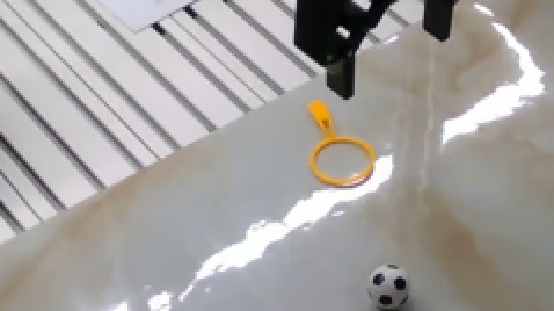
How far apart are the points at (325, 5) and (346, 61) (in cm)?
5.7
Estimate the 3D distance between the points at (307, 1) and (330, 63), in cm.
5.5
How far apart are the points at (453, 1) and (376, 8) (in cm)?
8.5
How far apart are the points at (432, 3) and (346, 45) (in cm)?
9.8
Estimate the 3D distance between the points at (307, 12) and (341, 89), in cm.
7.3
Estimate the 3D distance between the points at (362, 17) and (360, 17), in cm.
0.2
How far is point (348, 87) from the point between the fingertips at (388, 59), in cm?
4.7
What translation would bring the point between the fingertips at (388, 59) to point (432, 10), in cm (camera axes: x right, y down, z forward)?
3.1, -3.5, 0.6
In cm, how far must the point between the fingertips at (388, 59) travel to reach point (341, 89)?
4.9
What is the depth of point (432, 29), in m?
0.766
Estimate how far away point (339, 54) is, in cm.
69.7
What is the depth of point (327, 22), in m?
0.659
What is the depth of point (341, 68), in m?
0.708
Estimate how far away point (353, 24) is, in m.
0.679
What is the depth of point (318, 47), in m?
0.670
